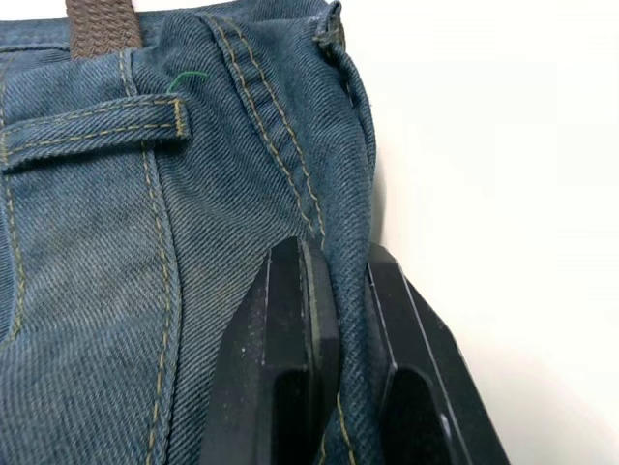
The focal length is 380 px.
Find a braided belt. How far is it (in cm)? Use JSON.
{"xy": [101, 24], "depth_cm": 13.2}
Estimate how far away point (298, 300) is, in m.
0.066
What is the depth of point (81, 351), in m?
0.081
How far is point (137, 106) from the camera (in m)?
0.104
